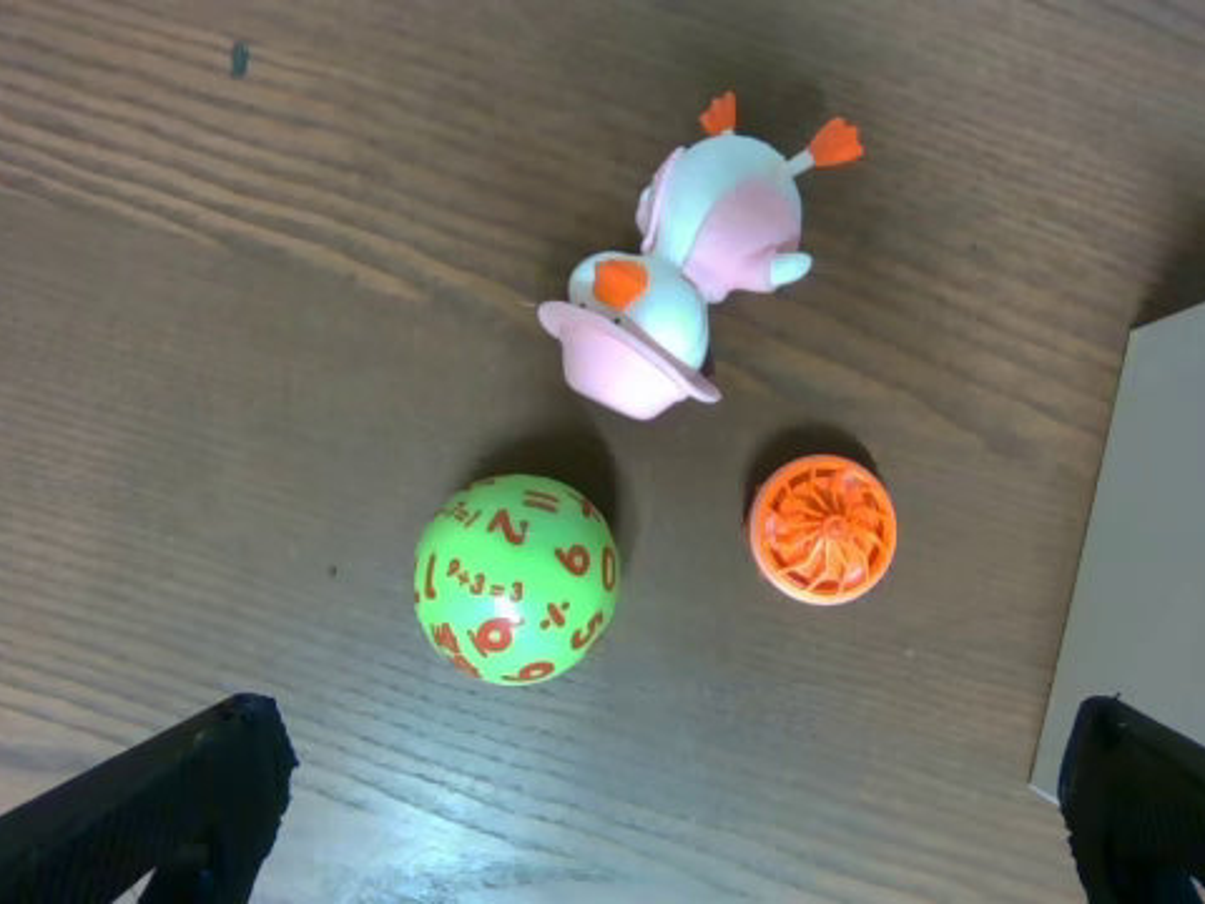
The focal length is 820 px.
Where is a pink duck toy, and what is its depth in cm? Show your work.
Position in the image: (719, 202)
Opposite edges: (592, 397), (797, 153)
Size in pixels = sqrt((797 - 592)^2 + (397 - 153)^2) = 319 px
Actual size: about 10.9 cm
Distance from the camera = focal length * actual size / size in pixels = 820 * 10.9 / 319 = 28.0 cm
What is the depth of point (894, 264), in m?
0.321
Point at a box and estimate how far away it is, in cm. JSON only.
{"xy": [1188, 613], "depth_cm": 24.9}
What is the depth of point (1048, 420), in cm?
32.0
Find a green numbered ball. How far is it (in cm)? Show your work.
Position in the image: (518, 563)
Opposite edges: (517, 475), (517, 684)
Size in pixels = 684 - 475 = 209 px
Actual size: about 6.2 cm
Distance from the camera = focal length * actual size / size in pixels = 820 * 6.2 / 209 = 24.3 cm
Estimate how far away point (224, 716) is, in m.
0.088
